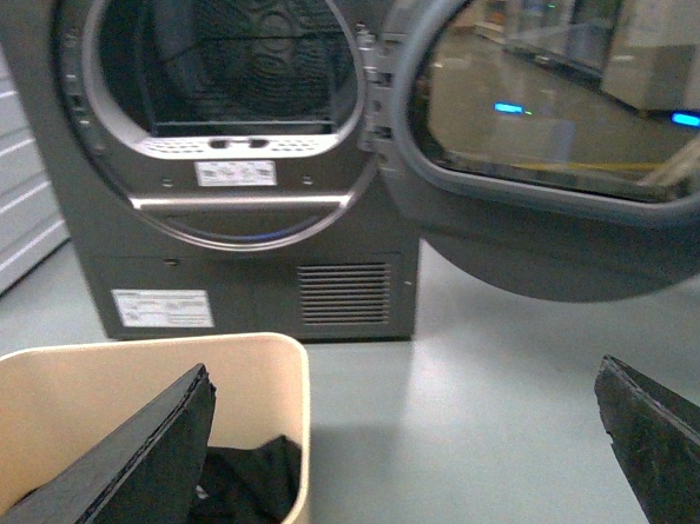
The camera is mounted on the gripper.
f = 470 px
### Does pixel (31, 80) or pixel (662, 497) sit farther from the camera?
Between pixel (31, 80) and pixel (662, 497), the object deeper in the scene is pixel (31, 80).

### Give me the range from the camera to pixel (317, 310).
Pixel (317, 310) appears at a camera distance of 0.896 m.

### From the camera's point of view, which is nearer: pixel (358, 177) or pixel (607, 362)?
The nearer to the camera, of pixel (358, 177) and pixel (607, 362), is pixel (607, 362).

### Are the camera and pixel (316, 289) separated by more than 0.5 m? Write 1 for yes and 0 for no.
1

### How far from pixel (316, 289) is pixel (94, 298)?
Going straight from pixel (94, 298) to pixel (316, 289) covers 0.414 m.

### What distance is pixel (94, 298) from the camera at?
The range from the camera to pixel (94, 298) is 0.873 m.

